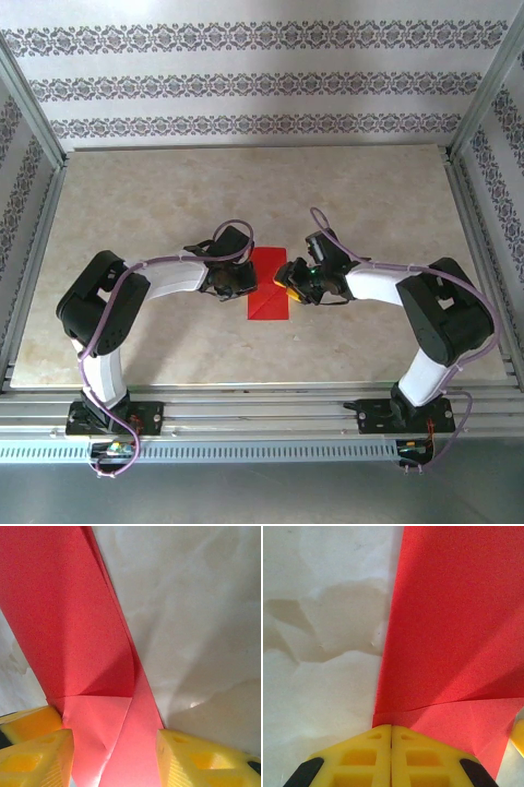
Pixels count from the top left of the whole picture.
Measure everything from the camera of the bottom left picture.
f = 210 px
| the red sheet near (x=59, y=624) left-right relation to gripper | left |
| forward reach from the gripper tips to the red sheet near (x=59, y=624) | 4 centimetres |
